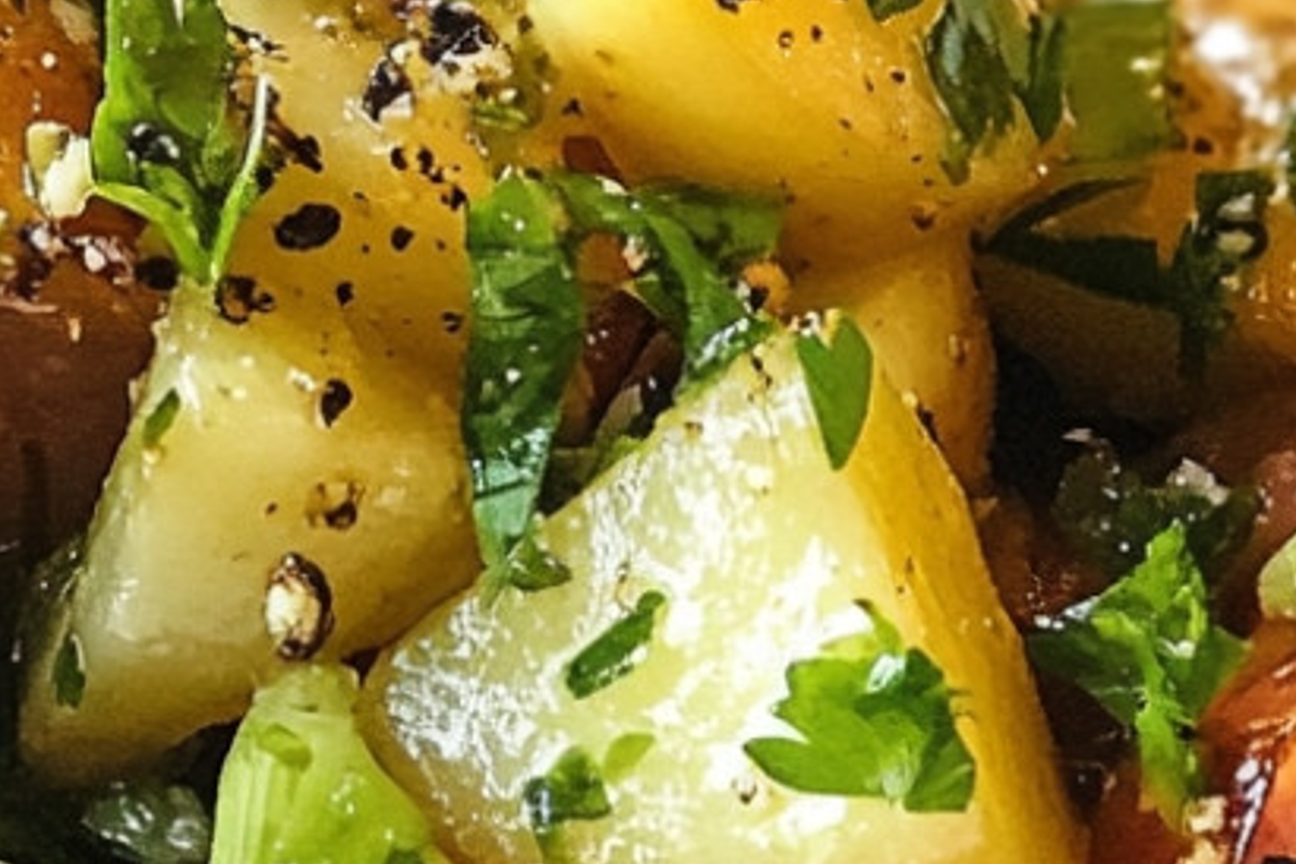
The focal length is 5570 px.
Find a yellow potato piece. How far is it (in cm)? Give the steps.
Location: (717, 695)
Endpoints: (465, 594), (1076, 859)
Size in pixels = √((1076 - 465)² + (859 - 594)²) = 666 px
Actual size ≈ 2.7 cm
Depth = focal length · actual size / size in pixels = 5570 · 2.7 / 666 = 22.6 cm
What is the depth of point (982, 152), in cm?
24.2
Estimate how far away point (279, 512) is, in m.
0.23
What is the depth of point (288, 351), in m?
0.24
